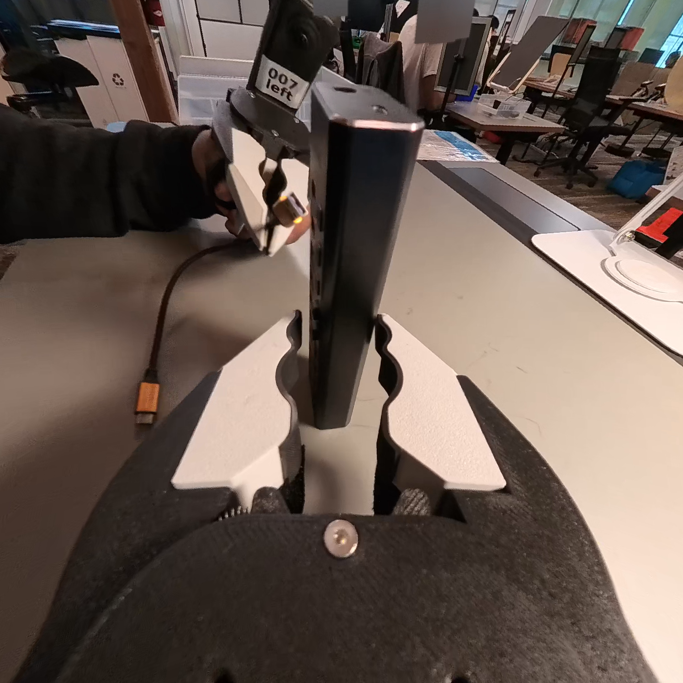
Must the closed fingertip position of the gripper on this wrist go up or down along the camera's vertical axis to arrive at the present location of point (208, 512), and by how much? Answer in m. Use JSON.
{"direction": "down", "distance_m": 0.048}

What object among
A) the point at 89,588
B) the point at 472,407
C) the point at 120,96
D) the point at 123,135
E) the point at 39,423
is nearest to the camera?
the point at 89,588

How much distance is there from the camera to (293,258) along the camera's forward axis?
0.316 m

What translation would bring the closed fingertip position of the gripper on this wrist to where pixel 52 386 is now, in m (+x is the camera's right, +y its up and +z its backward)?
(-0.192, -0.044, -0.038)

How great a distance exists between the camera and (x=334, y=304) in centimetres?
11.1

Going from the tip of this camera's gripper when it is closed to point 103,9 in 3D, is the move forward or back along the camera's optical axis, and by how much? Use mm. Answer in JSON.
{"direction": "forward", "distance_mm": 2882}

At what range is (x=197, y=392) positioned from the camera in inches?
3.39

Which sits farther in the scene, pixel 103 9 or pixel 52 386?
pixel 103 9

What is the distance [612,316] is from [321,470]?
336 millimetres

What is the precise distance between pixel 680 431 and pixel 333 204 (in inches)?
12.06

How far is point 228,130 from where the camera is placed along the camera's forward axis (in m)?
0.214

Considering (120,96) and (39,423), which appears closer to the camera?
(39,423)

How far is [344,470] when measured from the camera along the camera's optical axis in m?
0.173

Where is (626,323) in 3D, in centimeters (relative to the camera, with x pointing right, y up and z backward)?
(29.3, 1.9, -29.4)

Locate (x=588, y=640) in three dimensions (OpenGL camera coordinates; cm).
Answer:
(3.6, -4.4, -4.2)

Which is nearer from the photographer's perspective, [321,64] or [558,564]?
[558,564]

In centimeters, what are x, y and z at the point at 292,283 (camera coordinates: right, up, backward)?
(-4.9, 5.8, -28.7)

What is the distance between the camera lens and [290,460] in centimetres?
7.4

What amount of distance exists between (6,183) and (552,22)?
3.282 m

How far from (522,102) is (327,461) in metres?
2.837

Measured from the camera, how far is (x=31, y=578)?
0.130 metres

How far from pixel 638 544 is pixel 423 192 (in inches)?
18.77

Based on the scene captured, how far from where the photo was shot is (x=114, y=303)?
0.246 m

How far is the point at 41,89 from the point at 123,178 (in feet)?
1.374

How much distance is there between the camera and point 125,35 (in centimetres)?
193.1

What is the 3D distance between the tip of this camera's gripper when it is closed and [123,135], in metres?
0.309

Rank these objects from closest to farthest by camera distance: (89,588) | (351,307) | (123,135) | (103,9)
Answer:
(89,588) < (351,307) < (123,135) < (103,9)
